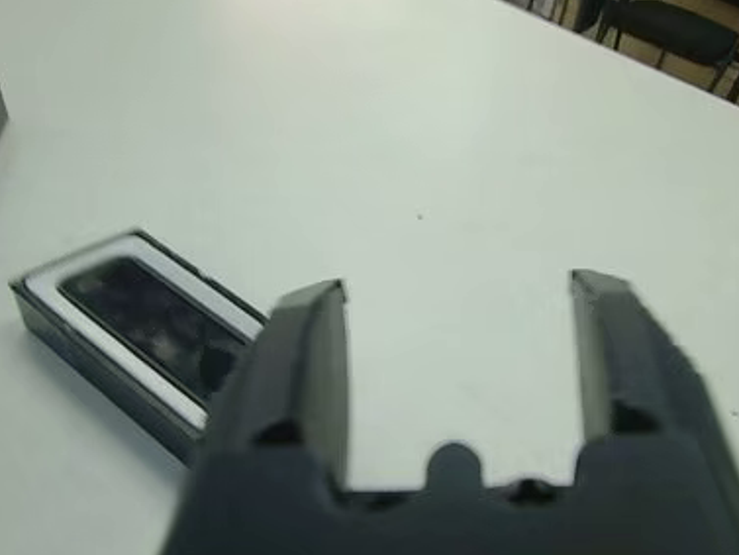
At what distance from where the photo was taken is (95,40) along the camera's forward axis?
0.431 m

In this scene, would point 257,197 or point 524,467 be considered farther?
point 257,197

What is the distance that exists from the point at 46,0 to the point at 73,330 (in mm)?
366

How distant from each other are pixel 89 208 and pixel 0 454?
0.130 metres

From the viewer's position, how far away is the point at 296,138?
36.5 centimetres

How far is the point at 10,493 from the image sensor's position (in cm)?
18.4

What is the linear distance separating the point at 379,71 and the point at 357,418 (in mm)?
325

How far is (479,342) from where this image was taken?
249 mm

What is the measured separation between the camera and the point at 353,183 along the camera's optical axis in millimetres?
335

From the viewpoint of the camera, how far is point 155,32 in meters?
0.455

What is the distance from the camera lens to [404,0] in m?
0.603

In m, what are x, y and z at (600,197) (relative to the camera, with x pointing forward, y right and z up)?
(0.360, 0.148, 0.053)

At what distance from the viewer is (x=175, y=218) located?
0.961ft

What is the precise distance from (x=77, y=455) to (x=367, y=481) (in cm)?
9.0

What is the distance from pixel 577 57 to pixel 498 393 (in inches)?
17.75

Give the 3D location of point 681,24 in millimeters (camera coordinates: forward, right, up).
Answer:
(2044, 1140, 936)

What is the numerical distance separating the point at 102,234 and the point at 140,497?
0.438 feet

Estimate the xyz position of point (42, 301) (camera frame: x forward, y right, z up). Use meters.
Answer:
(0.214, -0.107, -0.008)

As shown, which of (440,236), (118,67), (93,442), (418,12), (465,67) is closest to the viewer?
(93,442)

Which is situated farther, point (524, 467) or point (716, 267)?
point (716, 267)

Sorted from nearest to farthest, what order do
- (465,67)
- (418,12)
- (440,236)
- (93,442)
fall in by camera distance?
(93,442), (440,236), (465,67), (418,12)

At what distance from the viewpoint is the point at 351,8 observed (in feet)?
1.839

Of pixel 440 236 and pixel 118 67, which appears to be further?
pixel 118 67
